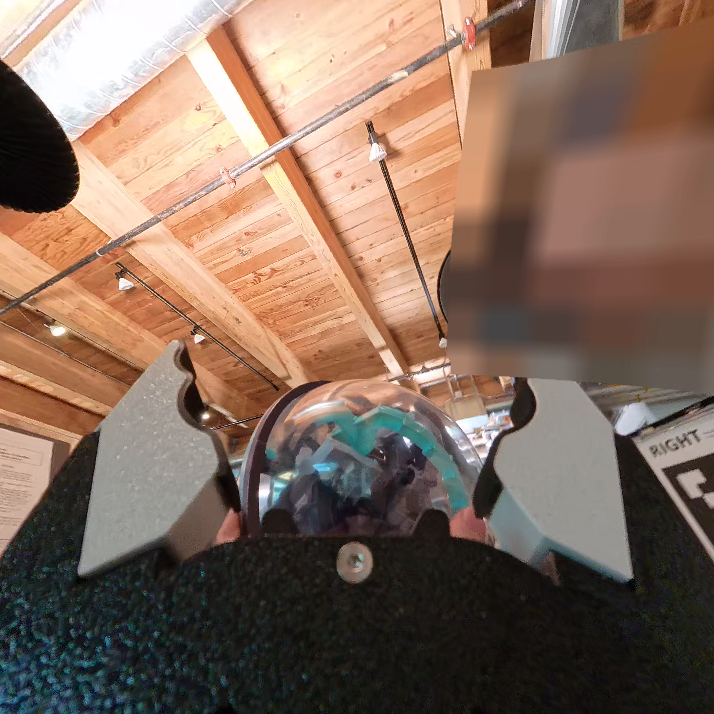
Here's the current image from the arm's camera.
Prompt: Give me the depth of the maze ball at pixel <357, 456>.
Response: Depth: 14 centimetres.

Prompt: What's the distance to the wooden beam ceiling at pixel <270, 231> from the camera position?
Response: It's 259 centimetres away.

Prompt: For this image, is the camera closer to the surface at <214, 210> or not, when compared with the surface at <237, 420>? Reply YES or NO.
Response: YES

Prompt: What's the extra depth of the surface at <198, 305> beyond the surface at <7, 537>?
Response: Depth difference is 233 centimetres.

